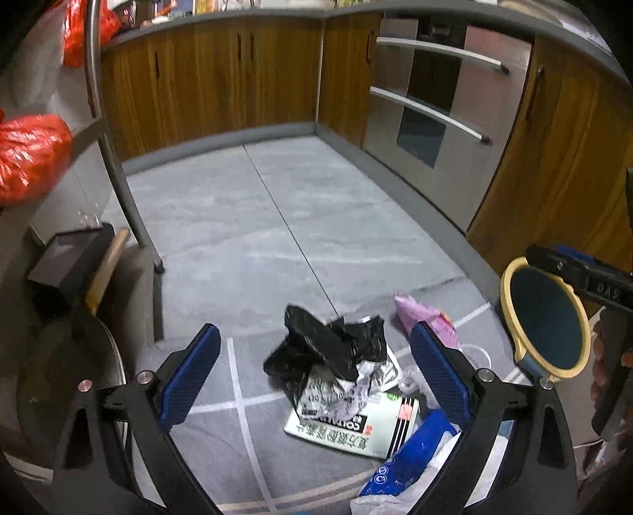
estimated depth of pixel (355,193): 932 millimeters
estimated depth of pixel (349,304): 589 millimeters
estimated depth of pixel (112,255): 357 millimeters
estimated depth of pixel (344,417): 197 millimeters
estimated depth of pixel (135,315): 392 millimeters
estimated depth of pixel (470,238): 612 millimeters
